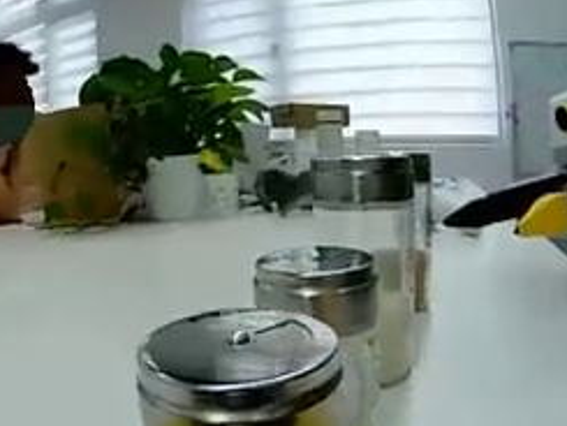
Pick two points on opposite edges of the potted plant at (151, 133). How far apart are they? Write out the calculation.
Real size: about 30.0 cm
Opposite edges: (120, 181), (205, 54)
Apparent size = sqrt((205 - 120)^2 + (181 - 54)^2) = 153 px
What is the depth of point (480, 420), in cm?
20.9
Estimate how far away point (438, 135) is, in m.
2.191
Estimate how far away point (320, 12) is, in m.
2.266
